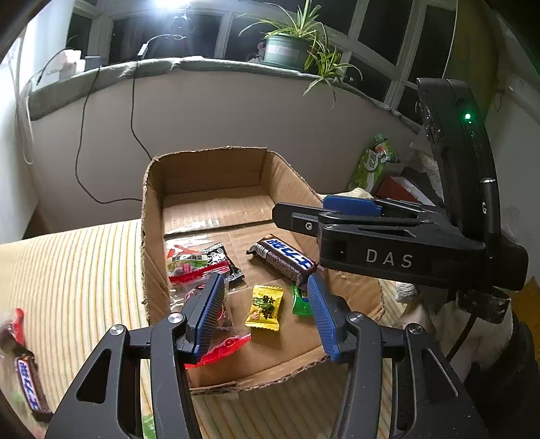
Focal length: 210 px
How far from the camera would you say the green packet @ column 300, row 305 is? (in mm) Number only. 176
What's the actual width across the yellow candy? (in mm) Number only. 24
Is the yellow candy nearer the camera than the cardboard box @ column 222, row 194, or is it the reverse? yellow candy
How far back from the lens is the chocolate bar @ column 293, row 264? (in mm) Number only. 194
